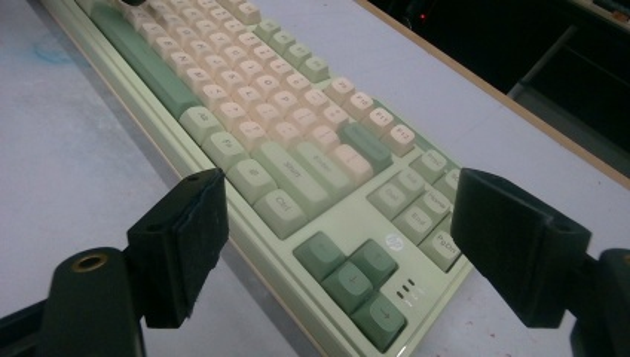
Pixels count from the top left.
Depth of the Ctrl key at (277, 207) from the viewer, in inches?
6 inches
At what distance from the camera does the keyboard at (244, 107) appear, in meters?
0.20 meters
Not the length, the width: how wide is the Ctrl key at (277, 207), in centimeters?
2 centimeters
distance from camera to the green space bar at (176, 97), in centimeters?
19 centimeters
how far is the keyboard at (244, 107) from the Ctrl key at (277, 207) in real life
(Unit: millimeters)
78 millimeters
